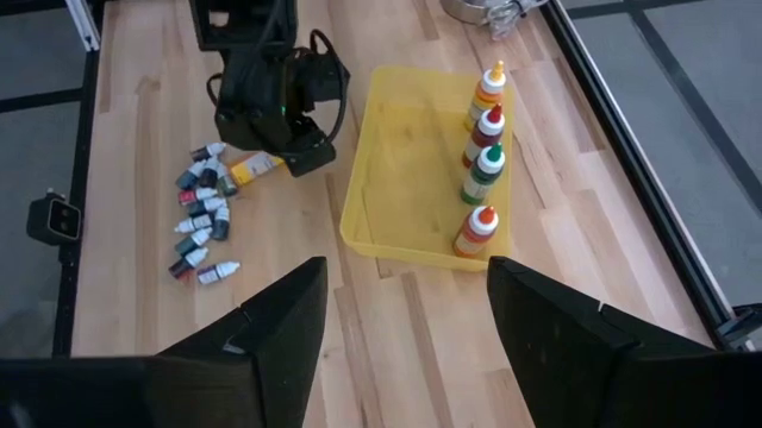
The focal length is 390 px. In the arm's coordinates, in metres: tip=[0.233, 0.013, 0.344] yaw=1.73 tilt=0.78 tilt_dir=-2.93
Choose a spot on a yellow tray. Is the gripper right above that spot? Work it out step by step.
Yellow tray: at (406, 209)
Going straight down, the gripper lands at: (404, 356)
Error right in the image ≈ 0.008 m
Error up in the image ≈ 0.180 m
Image right, in the arm's axes = (cos(yaw), sin(yaw)) = (cos(1.73), sin(1.73)) = (-0.159, 0.987)
Image up, in the arm's axes = (-sin(yaw), cos(yaw)) = (-0.987, -0.159)
Move = error right * image right + error up * image up = 0.008 * (-0.159, 0.987) + 0.180 * (-0.987, -0.159) = (-0.179, -0.021) m
Goal = tip + move = (0.233, 0.013) + (-0.179, -0.021) = (0.054, -0.008) m
Distance to move = sqrt((-0.179)^2 + (-0.021)^2) = 0.180 m
Lined up (within 0.02 m)? 0.180 >= 0.02, so no
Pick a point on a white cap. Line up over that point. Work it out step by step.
White cap: at (194, 257)
Going straight down, the gripper lands at: (404, 356)
Error right in the image ≈ -0.250 m
Error up in the image ≈ 0.111 m
Image right, in the arm's axes = (cos(yaw), sin(yaw)) = (cos(1.73), sin(1.73)) = (-0.159, 0.987)
Image up, in the arm's axes = (-sin(yaw), cos(yaw)) = (-0.987, -0.159)
Move = error right * image right + error up * image up = -0.250 * (-0.159, 0.987) + 0.111 * (-0.987, -0.159) = (-0.070, -0.264) m
Goal = tip + move = (0.233, 0.013) + (-0.070, -0.264) = (0.163, -0.251) m
Distance to move = sqrt((-0.070)^2 + (-0.264)^2) = 0.273 m
Already lined up (within 0.02 m)? 0.273 >= 0.02, so no
